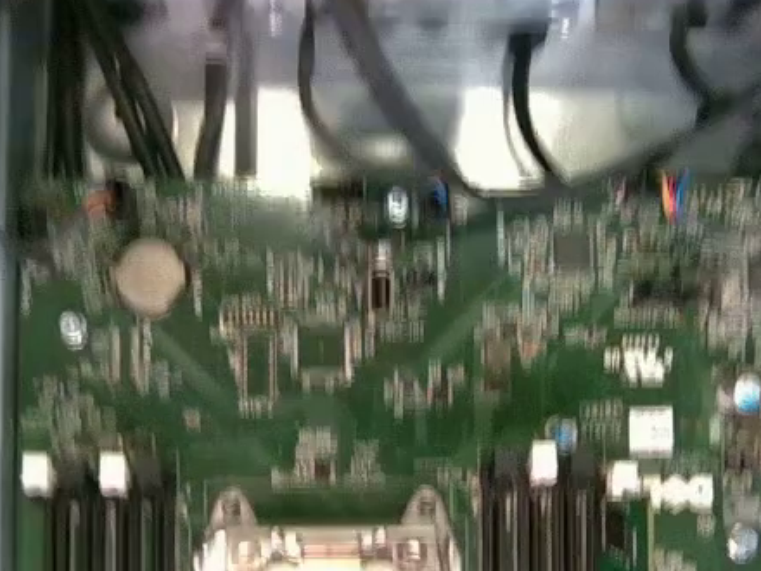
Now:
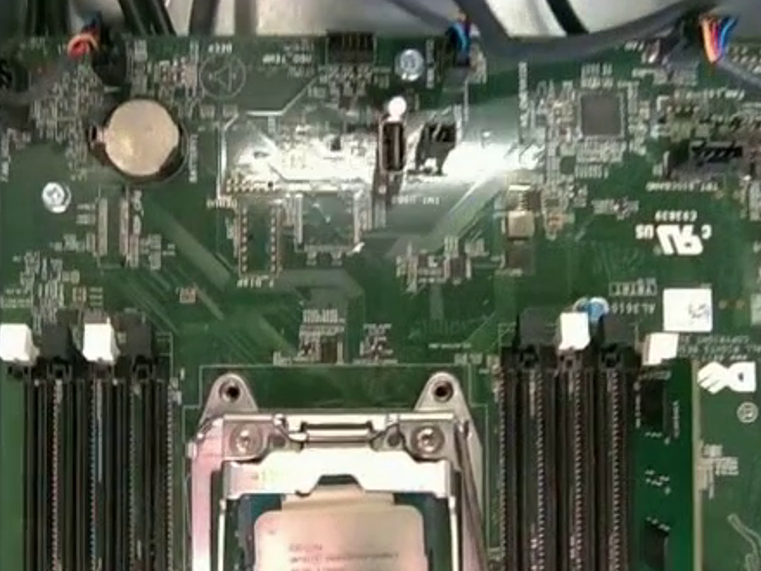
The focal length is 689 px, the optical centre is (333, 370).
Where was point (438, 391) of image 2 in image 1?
[422, 505]
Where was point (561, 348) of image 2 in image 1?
[533, 477]
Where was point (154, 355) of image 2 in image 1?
[163, 481]
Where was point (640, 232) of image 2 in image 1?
[608, 357]
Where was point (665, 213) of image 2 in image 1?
[630, 339]
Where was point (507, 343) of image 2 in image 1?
[485, 463]
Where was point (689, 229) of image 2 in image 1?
[652, 353]
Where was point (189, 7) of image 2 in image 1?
[194, 143]
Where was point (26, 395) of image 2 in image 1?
[46, 519]
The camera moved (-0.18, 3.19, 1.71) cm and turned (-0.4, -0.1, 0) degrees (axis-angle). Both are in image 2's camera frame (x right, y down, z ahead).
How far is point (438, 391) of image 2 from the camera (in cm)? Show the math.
Same point in image 1: (422, 505)
Lens distortion: small
Without the rotation = (422, 505) rotated by (0.4, 0.1, 0) degrees = (423, 500)
Disparity in y = 500 - 391 = 109 px
Pixels from centre = 500 - 370 = 130 px
Depth = (focal length · move down - pixels from centre · move ahead) / disparity = (689 · 3.19 - 130 · 1.71) / 109 = (2197.91 - 222.3) / 109 = 1975.61 / 109 = 18.1 cm
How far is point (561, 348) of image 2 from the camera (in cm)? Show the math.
Same point in image 1: (533, 477)
Lens distortion: small
Without the rotation = (533, 477) rotated by (0.4, 0.1, 0) degrees = (534, 472)
Disparity in y = 472 - 348 = 124 px
Pixels from centre = 472 - 370 = 102 px
Depth = (focal length · move down - pixels from centre · move ahead) / disparity = (689 · 3.19 - 102 · 1.71) / 124 = (2197.91 - 174.42) / 124 = 2023.49 / 124 = 16.3 cm
